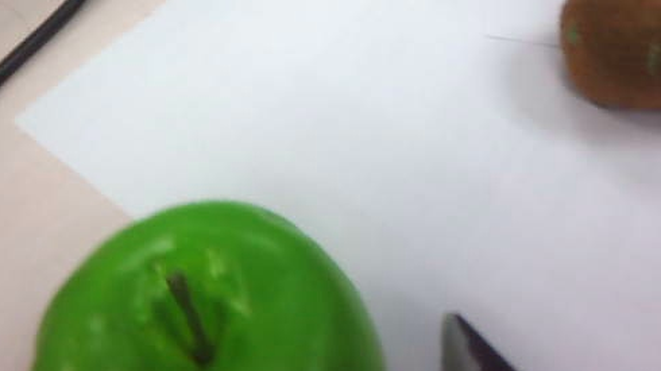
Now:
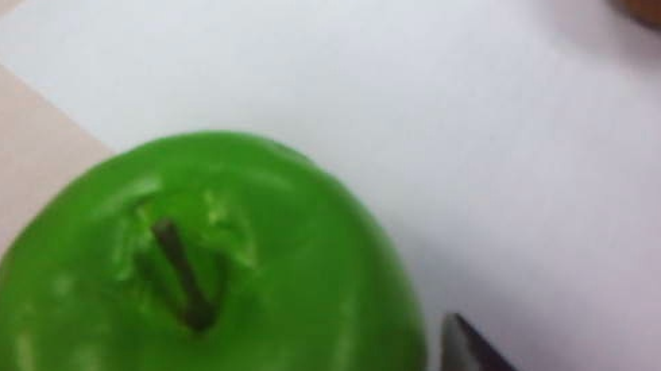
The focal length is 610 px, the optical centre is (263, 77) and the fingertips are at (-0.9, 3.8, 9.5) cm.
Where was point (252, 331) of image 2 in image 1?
[243, 364]
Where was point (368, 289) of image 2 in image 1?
[335, 330]
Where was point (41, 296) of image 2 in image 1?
[80, 332]
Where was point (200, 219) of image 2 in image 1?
[203, 272]
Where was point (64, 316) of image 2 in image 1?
[97, 349]
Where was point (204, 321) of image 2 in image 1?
[206, 356]
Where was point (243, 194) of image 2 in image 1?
[237, 253]
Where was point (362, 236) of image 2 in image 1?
[331, 287]
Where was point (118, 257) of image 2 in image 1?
[139, 302]
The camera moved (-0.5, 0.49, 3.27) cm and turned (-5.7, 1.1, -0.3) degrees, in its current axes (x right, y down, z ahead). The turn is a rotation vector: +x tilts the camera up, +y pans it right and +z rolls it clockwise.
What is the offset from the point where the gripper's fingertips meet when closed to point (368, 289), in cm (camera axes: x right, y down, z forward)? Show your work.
In image 1: (335, 330)
Lens distortion: small
Corrected for the turn = (335, 330) rotated by (5.7, -1.1, 0.3) degrees = (320, 261)
Disparity in x = 320 - 368 = -48 px
Pixels from centre = 320 - 263 = 57 px
Depth = (focal length * move right - pixels from centre * move ahead) / disparity = (610 * (-0.5) - 57 * 3.27) / (-48) = (-305 - 186.39) / (-48) = -491.39 / (-48) = 10.2 cm
Right of the camera = (x - centre x) * depth / focal length = (368 - 263) * 10.2 / 610 = 1.8 cm
Down from the camera = (y - centre y) * depth / focal length = (289 - 77) * 10.2 / 610 = 3.5 cm
Offset = (right, down, depth) - fingertips = (1.8, 3.5, 10.2) - (-0.9, 3.8, 9.5) = (2.7, -0.3, 0.7) cm
Between the fingers? maybe
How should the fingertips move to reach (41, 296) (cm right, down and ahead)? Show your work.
In image 1: (80, 332)
Lens distortion: small
Corrected for the turn = (80, 332) rotated by (5.7, -1.1, 0.3) degrees = (73, 264)
Disparity in x = 73 - 41 = 32 px
Pixels from centre = 73 - 263 = -190 px
Depth = (focal length * move right - pixels from centre * move ahead) / disparity = (610 * (-0.5) - (-190) * 3.27) / 32 = (-305 - (-621.3)) / 32 = 316.3 / 32 = 9.9 cm
Right of the camera = (x - centre x) * depth / focal length = (41 - 263) * 9.9 / 610 = -3.6 cm
Down from the camera = (y - centre y) * depth / focal length = (296 - 77) * 9.9 / 610 = 3.6 cm
Offset = (right, down, depth) - fingertips = (-3.6, 3.6, 9.9) - (-0.9, 3.8, 9.5) = (-2.7, -0.2, 0.4) cm
Between the fingers? maybe
